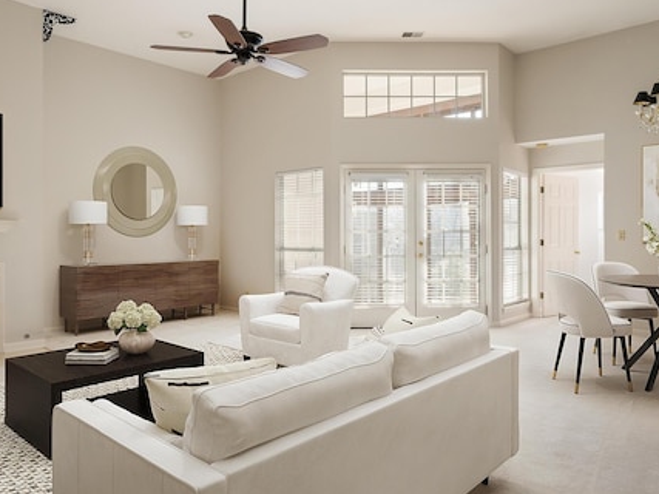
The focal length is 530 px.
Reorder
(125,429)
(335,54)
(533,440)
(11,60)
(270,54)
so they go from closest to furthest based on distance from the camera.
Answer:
(125,429) < (533,440) < (270,54) < (11,60) < (335,54)

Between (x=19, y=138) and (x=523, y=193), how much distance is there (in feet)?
20.0

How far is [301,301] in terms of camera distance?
4.77 meters

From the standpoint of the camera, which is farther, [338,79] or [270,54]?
[338,79]

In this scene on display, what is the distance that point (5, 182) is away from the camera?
508 cm

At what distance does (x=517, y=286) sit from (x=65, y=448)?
6.51m

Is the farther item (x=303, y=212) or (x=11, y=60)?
(x=303, y=212)

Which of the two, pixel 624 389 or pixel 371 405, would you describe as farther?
pixel 624 389

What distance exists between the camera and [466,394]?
2219 mm

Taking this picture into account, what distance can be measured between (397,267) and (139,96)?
4.00 meters

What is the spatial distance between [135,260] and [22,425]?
397cm

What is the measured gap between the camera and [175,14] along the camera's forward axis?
5.51 meters

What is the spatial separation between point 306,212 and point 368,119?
138cm

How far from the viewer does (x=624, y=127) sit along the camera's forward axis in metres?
6.28

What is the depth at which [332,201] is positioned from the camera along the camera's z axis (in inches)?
256

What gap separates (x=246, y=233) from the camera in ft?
24.7

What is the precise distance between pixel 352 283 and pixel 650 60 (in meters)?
4.26

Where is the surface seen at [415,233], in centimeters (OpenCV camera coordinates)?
(105, -16, 662)

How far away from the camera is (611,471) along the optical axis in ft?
9.18

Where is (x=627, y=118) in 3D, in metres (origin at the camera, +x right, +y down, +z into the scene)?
(3.38, -1.47, 6.26)

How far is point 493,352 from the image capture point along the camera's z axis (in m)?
2.58

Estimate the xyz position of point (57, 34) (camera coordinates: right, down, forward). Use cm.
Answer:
(-314, -245, 596)

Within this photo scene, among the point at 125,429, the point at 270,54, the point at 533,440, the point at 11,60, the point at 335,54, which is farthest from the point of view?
the point at 335,54
